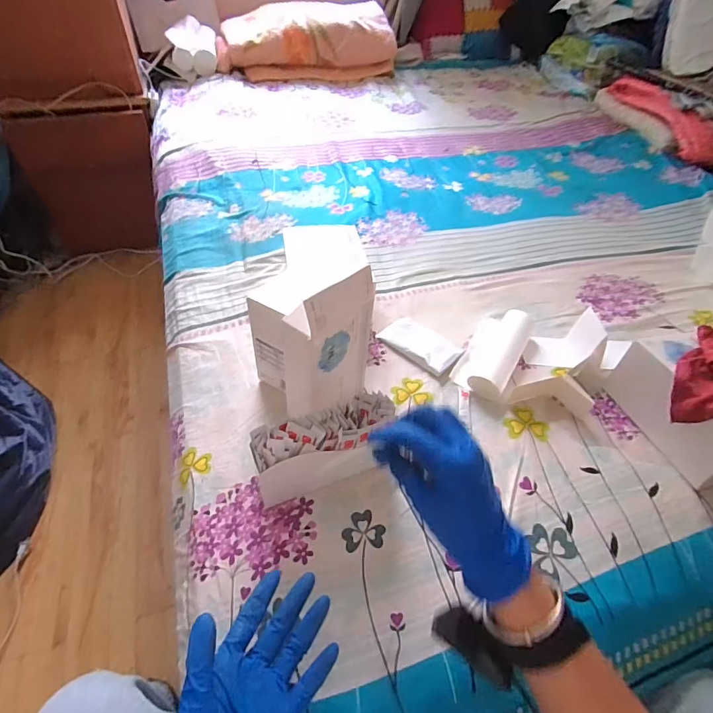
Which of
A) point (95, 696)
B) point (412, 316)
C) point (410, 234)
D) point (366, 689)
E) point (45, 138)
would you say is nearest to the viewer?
point (366, 689)

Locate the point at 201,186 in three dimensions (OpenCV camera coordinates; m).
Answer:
(-0.394, -0.431, 1.111)

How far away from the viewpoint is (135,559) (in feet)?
3.25

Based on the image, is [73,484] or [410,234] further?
[73,484]

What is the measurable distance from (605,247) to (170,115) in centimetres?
134.3

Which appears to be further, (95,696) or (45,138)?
(45,138)

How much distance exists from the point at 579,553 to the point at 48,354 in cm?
152.3

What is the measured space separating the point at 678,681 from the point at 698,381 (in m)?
0.34

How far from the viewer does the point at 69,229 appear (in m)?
1.72

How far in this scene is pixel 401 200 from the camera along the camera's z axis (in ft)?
3.63

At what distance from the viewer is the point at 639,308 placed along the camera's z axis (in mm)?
832

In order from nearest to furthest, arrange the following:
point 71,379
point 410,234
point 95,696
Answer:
point 95,696 < point 410,234 < point 71,379

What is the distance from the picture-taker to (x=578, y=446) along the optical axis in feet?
1.99

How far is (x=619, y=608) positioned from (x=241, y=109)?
5.070ft

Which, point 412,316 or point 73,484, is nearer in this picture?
point 412,316

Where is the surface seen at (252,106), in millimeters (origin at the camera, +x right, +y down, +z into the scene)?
(-337, -813, 1422)

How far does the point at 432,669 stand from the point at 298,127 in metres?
1.46

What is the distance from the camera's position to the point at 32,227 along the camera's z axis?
1.62 m

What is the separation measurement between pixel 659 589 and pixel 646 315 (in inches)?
20.38

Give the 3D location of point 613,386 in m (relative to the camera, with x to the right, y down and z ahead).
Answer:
(0.400, 0.047, 0.680)

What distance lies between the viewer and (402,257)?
3.025 ft

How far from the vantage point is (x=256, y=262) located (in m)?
0.87

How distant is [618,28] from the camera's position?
1638 millimetres
